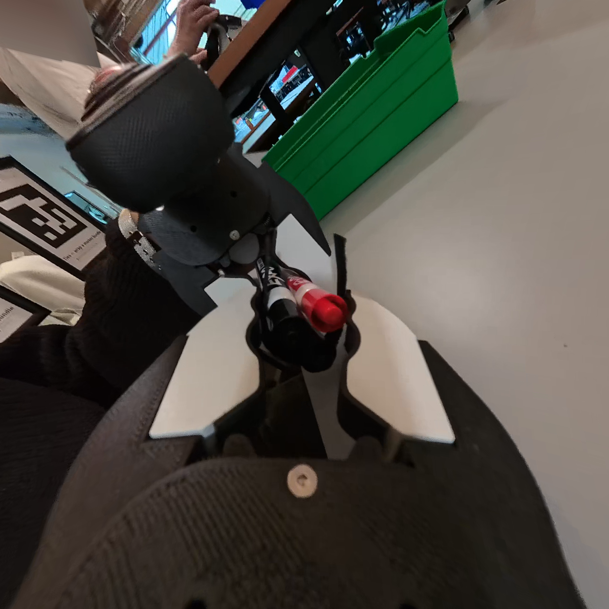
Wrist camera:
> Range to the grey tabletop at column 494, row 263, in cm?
The camera is 18.1 cm from the grey tabletop at column 494, row 263.
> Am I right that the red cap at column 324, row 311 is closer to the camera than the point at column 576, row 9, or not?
Yep.
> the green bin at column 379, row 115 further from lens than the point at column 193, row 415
Yep.
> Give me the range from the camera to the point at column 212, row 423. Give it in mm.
Depth: 64 mm.
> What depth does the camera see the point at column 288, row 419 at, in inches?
10.1 in from the camera.
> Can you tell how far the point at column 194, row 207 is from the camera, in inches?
Close to 5.7 in.
